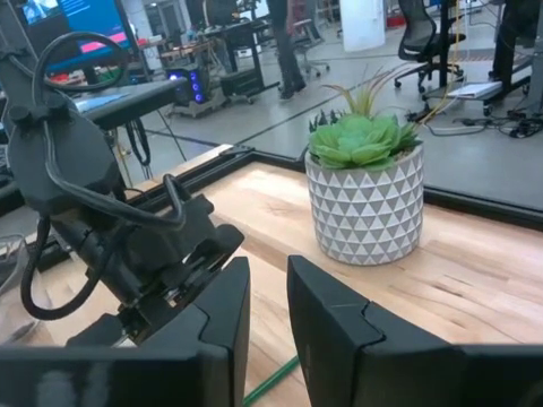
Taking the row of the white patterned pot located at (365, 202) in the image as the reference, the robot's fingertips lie below it.
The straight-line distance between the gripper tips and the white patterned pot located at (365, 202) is 0.315 meters.
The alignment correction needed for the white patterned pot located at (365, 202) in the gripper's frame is 0.131 meters to the right and 0.081 meters down.
